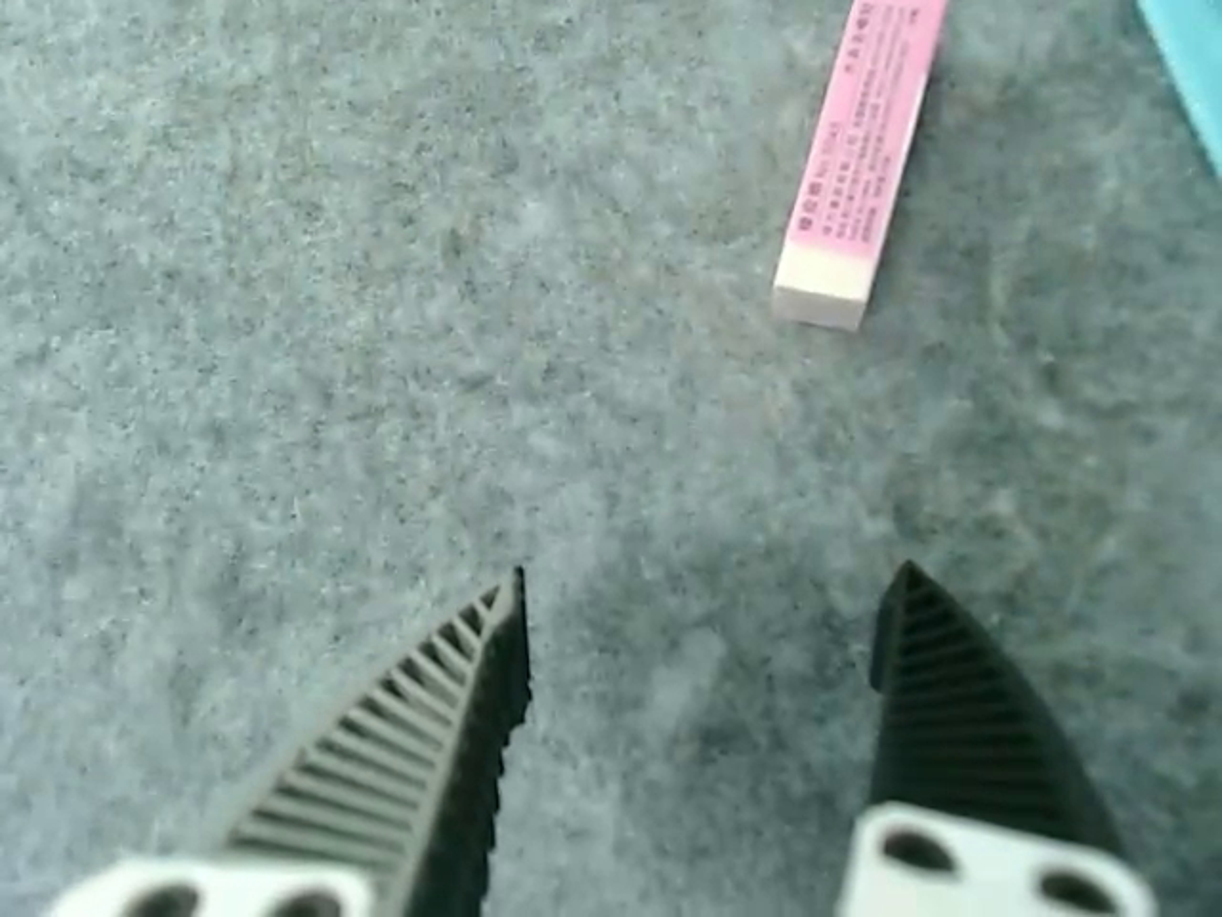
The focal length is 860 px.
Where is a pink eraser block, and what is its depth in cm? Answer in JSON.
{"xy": [884, 58], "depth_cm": 13.7}
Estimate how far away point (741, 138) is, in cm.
15.5
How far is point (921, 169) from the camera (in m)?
0.146
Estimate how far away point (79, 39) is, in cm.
18.7
